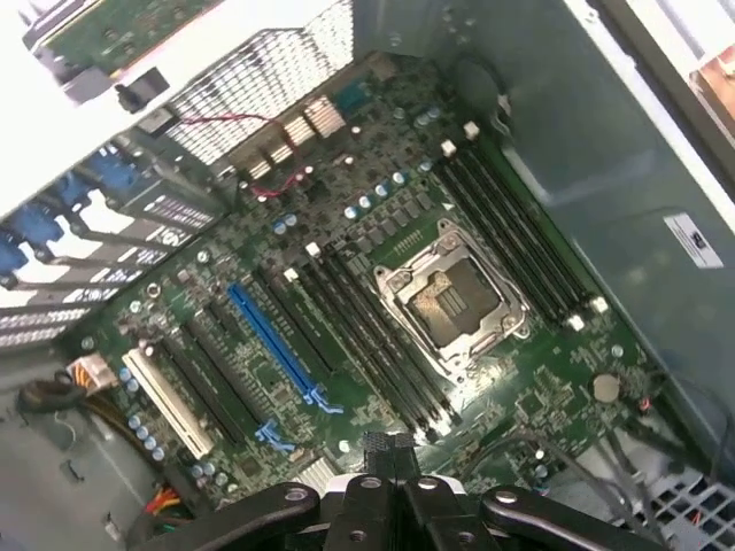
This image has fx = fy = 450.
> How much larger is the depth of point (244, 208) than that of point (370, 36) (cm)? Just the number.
6.0
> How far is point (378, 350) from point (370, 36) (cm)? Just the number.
19.8
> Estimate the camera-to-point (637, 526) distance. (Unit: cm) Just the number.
25.4
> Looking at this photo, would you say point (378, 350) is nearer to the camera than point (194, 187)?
No
